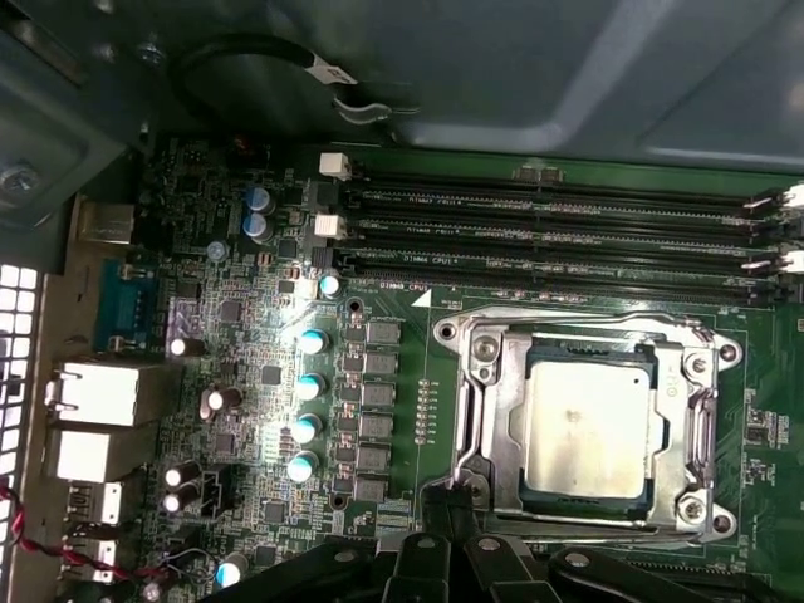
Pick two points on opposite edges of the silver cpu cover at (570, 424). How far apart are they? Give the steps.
Physical span ≈ 8.3 cm
Edge pixels: (457, 421), (714, 430)
Span in pixels = √((714 - 457)² + (430 - 421)²) = 257 px
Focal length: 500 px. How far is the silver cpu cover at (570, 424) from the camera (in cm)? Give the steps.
Depth = focal length × physical span / span in pixels = 500 × 8.3 / 257 = 16.1 cm
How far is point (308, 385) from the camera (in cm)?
16.1
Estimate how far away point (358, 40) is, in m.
0.12
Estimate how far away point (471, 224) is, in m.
0.17
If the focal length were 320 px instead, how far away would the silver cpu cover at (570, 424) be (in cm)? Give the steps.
Depth = focal length × physical span / span in pixels = 320 × 8.3 / 257 = 10.3 cm
